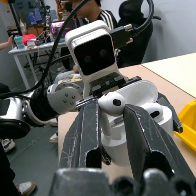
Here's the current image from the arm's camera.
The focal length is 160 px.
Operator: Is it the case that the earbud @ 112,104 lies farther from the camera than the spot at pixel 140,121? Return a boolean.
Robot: True
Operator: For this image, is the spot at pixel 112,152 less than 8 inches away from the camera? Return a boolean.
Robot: True
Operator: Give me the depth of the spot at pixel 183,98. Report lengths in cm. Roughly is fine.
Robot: 45
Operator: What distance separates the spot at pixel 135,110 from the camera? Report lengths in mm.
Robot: 81
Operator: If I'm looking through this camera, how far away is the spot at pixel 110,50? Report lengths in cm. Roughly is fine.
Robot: 17
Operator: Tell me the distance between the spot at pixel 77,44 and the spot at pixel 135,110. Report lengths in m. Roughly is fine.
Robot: 0.10
